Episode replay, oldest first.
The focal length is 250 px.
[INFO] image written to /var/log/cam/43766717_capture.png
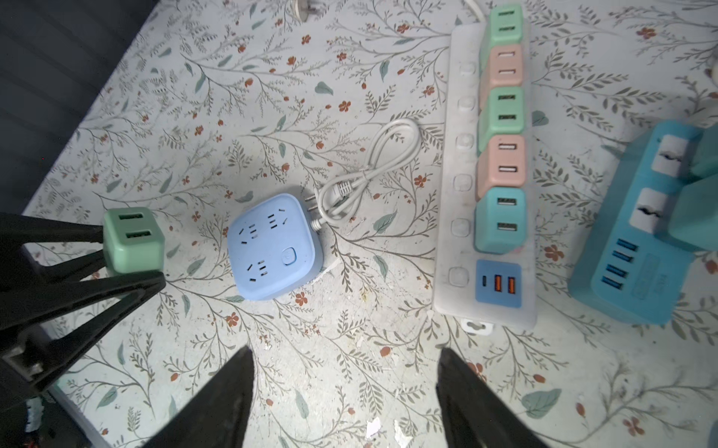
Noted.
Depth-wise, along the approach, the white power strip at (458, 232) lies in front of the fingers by 14 cm.
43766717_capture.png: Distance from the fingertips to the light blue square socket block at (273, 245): 20 cm.
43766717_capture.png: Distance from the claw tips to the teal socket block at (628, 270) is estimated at 24 cm.
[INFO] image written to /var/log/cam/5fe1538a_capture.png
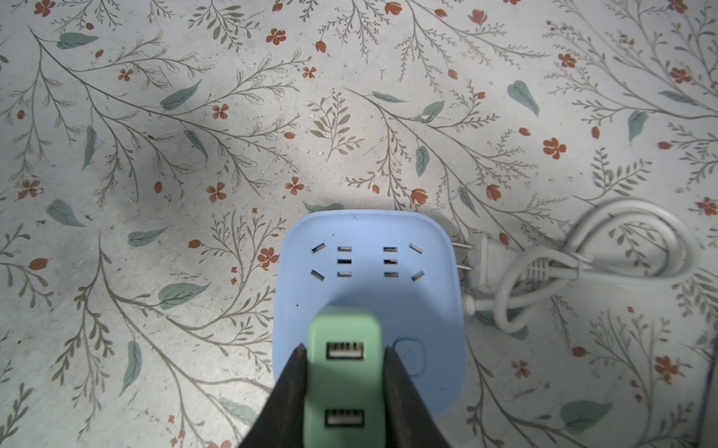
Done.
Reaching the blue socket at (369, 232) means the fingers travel 1 cm to the right, 2 cm up and 6 cm forward.
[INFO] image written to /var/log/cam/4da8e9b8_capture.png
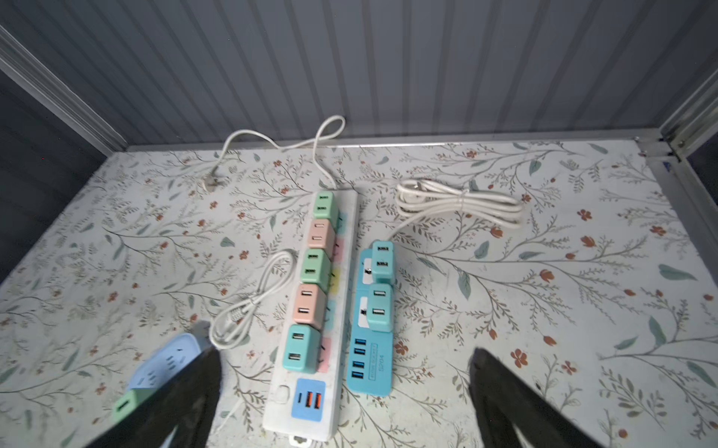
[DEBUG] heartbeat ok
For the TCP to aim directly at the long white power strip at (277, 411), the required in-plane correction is 7 cm to the left and 21 cm down.
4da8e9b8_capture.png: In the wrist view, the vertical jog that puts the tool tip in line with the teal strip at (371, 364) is 17 cm down.
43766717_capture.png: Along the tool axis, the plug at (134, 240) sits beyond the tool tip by 7 cm.
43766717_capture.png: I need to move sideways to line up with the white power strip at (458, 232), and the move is 10 cm to the right.
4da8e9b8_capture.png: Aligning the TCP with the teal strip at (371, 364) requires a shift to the right.
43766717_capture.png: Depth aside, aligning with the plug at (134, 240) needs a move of 13 cm to the left and 0 cm up.
